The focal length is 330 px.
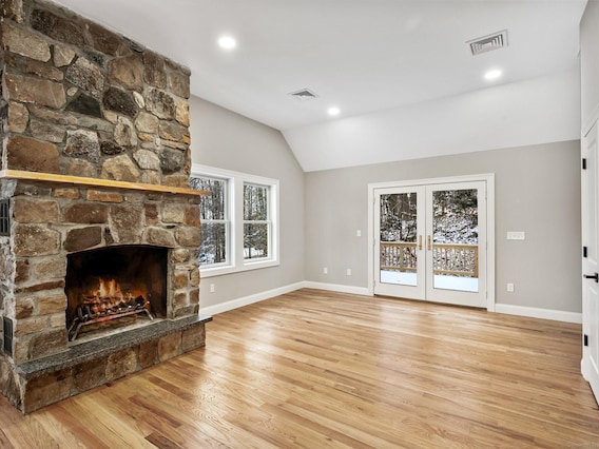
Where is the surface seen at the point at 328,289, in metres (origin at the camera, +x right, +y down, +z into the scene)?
(0.57, 1.29, 6.54)

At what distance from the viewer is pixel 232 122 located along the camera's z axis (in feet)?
16.4

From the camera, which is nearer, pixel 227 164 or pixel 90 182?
pixel 90 182

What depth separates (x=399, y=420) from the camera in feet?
7.22

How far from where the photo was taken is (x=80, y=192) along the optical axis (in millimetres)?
2537

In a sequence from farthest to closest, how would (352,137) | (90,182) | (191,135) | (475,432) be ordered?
(352,137) > (191,135) > (90,182) > (475,432)

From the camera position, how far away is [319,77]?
3.85m

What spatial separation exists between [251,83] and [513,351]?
4.16 m

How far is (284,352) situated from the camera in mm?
3330

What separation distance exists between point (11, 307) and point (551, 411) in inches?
152

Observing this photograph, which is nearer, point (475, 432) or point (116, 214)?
point (475, 432)

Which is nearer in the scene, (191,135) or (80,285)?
(80,285)

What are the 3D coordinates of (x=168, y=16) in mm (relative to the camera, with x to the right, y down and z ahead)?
(-1102, -1743, 2678)

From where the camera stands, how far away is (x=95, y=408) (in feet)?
7.36

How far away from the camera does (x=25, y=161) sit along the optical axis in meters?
2.28

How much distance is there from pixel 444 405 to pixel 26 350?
3.02m

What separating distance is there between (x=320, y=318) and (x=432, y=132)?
10.8ft

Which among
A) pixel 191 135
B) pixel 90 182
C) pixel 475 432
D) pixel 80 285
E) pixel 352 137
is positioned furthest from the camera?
pixel 352 137

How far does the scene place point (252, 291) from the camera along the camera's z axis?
17.7 ft

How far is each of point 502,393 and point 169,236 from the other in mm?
3171

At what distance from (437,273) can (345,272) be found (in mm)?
1641

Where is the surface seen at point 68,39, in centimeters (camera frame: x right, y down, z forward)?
(-187, -150, 255)

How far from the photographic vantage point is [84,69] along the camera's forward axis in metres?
2.66
